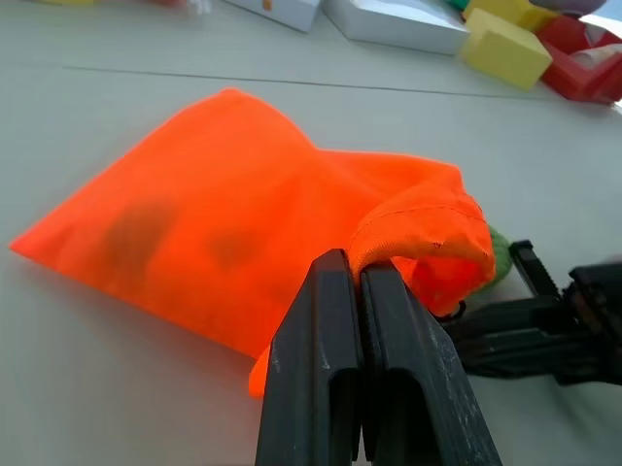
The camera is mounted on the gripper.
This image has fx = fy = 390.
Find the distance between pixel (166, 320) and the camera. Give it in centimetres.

Around 14.6 centimetres

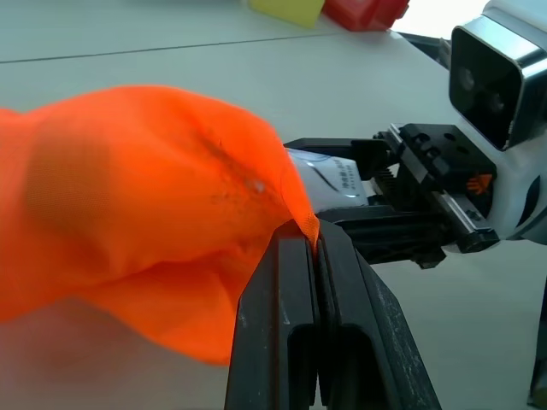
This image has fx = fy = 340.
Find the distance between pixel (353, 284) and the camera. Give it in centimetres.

Around 6.7 centimetres

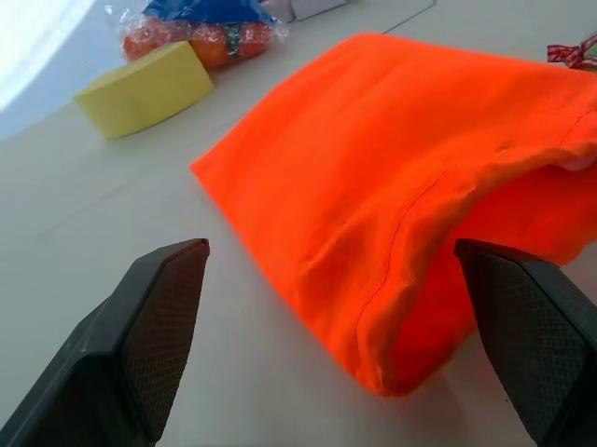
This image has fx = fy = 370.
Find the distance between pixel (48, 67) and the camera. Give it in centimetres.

Around 75.4 centimetres

